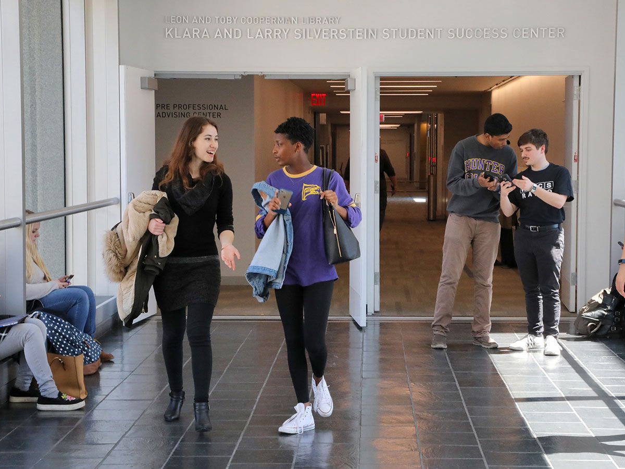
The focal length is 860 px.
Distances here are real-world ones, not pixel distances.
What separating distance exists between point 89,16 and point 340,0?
225cm

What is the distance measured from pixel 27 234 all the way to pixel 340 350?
2.37 m

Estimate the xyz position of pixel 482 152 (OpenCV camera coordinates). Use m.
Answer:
(1.24, -0.60, 6.20)

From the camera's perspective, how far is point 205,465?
12.9 ft

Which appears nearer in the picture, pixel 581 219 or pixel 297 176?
pixel 297 176

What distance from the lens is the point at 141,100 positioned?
25.3 ft

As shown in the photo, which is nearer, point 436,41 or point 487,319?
point 487,319

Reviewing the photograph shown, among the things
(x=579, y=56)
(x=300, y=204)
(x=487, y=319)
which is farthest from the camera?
(x=579, y=56)

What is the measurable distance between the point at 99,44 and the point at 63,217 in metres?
1.60

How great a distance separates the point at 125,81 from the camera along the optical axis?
24.3 feet

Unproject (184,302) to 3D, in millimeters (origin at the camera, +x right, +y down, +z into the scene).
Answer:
(-645, 343, 4337)

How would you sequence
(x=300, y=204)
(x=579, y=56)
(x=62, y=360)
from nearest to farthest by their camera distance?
(x=300, y=204), (x=62, y=360), (x=579, y=56)

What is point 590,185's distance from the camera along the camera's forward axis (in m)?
7.66

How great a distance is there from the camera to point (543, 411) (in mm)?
4753

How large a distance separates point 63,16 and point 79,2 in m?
0.21

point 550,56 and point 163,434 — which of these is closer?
point 163,434

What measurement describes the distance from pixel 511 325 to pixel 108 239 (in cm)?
416

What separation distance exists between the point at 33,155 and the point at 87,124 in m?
0.85

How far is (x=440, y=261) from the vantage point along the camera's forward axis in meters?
12.2

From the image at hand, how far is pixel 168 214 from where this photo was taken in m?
4.24

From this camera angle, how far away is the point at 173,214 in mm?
4288

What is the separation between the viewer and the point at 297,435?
4.38 meters

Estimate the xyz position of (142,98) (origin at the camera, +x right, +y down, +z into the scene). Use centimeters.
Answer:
(-153, -122, 774)
